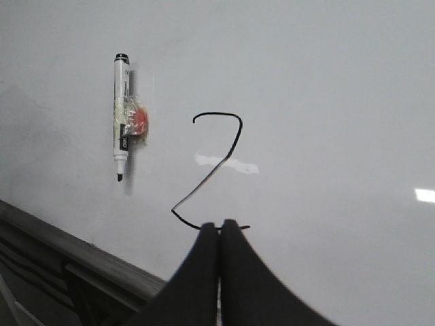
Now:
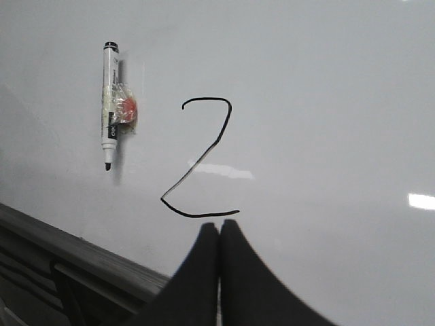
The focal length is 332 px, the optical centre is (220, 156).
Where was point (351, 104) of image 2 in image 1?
[361, 126]
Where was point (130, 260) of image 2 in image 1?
[141, 269]
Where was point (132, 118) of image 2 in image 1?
[143, 130]
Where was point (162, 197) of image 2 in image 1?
[173, 209]
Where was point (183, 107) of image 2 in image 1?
[194, 121]
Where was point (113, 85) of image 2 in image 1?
[125, 97]
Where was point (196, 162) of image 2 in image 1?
[208, 175]
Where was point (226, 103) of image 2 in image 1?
[237, 119]
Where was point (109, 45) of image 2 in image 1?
[120, 57]
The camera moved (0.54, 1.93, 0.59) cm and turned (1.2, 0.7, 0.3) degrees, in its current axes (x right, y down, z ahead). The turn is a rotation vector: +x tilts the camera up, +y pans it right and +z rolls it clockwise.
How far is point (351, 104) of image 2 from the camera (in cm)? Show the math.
Same point in image 1: (361, 126)
Lens distortion: small
With the camera's turn undone = (361, 126) rotated by (-1.2, -0.7, -0.3) degrees = (356, 132)
Parallax in y = 132 − 104 = 28 px
Pixels from centre = 132 − 156 = -24 px
Depth = (focal length × move down − pixels from centre × move ahead) / parallax = (332 × 1.93 − (-24) × 0.59) / 28 = (640.76 − (-14.16)) / 28 = 654.92 / 28 = 23.4 cm
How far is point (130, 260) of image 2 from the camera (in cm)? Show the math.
Same point in image 1: (141, 269)
Lens distortion: small
With the camera's turn undone = (141, 269) rotated by (-1.2, -0.7, -0.3) degrees = (137, 278)
Parallax in y = 278 − 260 = 18 px
Pixels from centre = 278 − 156 = 122 px
Depth = (focal length × move down − pixels from centre × move ahead) / parallax = (332 × 1.93 − 122 × 0.59) / 18 = (640.76 − 71.98) / 18 = 568.78 / 18 = 31.6 cm
